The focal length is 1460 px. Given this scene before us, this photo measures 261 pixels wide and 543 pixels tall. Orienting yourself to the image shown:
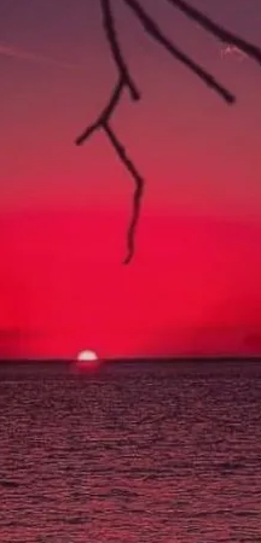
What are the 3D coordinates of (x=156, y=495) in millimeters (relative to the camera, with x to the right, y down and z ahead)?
(1123, 9692, 63397)

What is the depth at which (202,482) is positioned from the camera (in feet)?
232

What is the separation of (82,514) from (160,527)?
588 cm

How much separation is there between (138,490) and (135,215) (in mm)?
64377

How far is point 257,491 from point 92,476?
12.7 meters

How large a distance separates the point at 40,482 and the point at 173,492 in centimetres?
966

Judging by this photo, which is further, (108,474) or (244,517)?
(108,474)

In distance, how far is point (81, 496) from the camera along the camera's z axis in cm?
6319

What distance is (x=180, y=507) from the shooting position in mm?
57961

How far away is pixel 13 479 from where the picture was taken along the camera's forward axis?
7358 cm

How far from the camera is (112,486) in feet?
224

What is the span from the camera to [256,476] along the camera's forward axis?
74344 mm

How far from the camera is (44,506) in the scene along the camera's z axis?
59.2 metres

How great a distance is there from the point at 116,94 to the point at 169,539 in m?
44.8

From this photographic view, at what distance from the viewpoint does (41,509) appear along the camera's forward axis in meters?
57.7

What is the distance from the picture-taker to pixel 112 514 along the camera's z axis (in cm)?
5532

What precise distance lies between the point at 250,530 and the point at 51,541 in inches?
281

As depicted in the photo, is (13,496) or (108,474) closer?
(13,496)

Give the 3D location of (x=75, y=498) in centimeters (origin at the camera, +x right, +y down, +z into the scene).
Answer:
(-233, 966, 6216)

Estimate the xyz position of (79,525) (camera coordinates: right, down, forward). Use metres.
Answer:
(-1.80, 8.90, 51.31)
